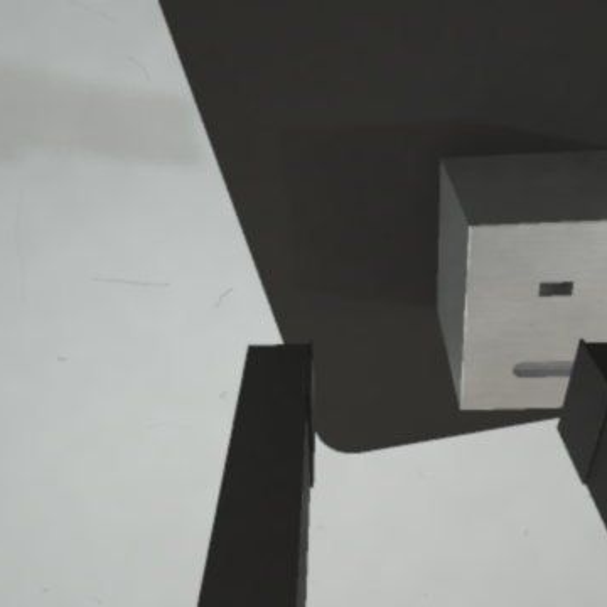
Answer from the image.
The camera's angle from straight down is 30°.
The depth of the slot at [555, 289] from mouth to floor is 0.006 m.
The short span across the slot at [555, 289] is 0.005 m.
